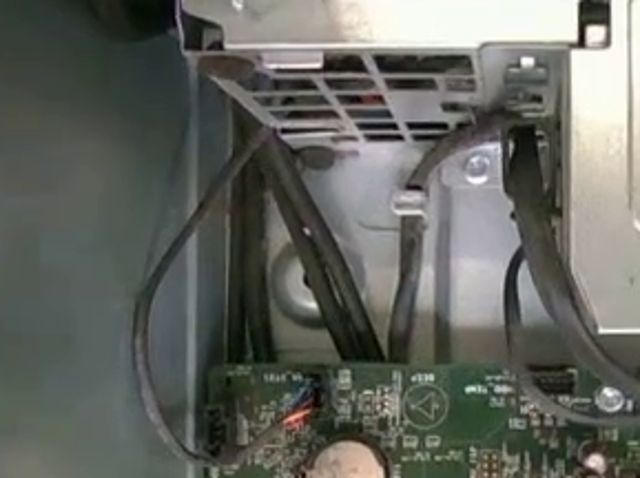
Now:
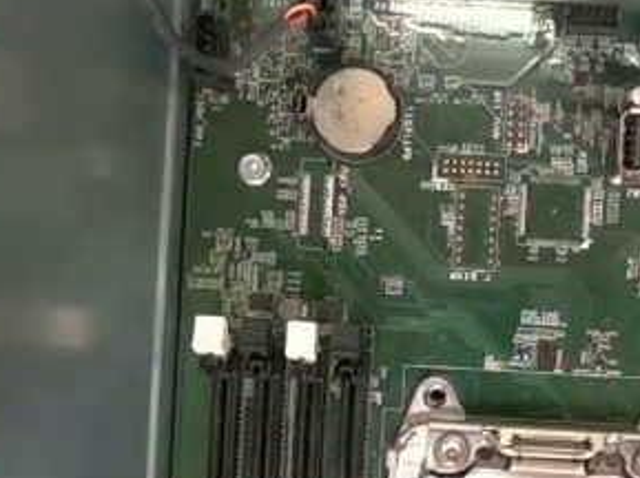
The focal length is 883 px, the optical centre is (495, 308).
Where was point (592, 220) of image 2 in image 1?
out of view
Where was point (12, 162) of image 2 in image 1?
out of view
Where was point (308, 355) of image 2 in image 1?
out of view
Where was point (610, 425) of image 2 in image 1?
out of view
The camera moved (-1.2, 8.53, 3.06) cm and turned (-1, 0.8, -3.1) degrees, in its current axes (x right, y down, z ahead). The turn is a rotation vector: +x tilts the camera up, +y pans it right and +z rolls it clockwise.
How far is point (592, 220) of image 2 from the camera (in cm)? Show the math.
Same point in image 1: out of view, so can't triangulate
Depth by eye ~ 21.1 cm
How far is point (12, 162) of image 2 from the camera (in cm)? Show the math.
Same point in image 1: out of view, so can't triangulate
Depth by eye ~ 14.1 cm
